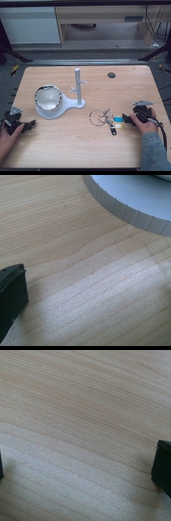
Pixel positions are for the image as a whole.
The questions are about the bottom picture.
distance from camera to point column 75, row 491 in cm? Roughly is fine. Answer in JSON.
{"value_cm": 9}

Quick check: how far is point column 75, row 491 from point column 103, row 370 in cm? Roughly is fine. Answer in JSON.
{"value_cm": 11}

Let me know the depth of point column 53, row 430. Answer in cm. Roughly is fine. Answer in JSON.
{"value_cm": 11}

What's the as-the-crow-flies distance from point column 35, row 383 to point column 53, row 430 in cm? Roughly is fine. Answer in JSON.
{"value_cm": 5}

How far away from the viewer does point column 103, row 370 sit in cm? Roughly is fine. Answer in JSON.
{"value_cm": 14}

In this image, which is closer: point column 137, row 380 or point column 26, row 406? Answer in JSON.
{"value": "point column 26, row 406"}

